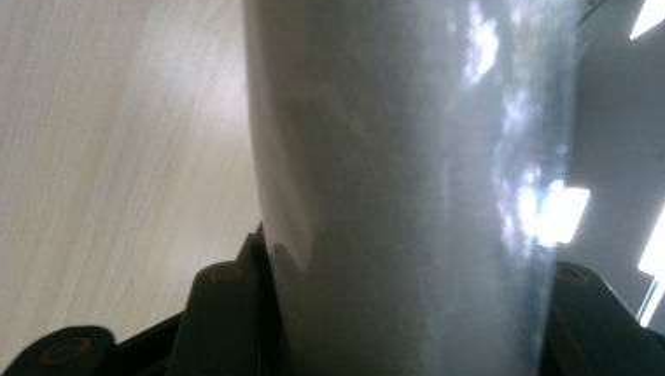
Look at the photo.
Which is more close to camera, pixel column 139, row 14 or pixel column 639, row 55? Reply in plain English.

Pixel column 139, row 14.

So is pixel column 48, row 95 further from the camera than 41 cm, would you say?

No.

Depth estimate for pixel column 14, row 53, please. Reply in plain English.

I'd estimate 15.1 cm.

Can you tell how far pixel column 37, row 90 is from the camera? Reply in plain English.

Estimated at 16.5 cm.

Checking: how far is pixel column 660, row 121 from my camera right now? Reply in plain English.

It's 212.8 cm away.

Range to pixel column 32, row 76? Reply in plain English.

16.0 cm.

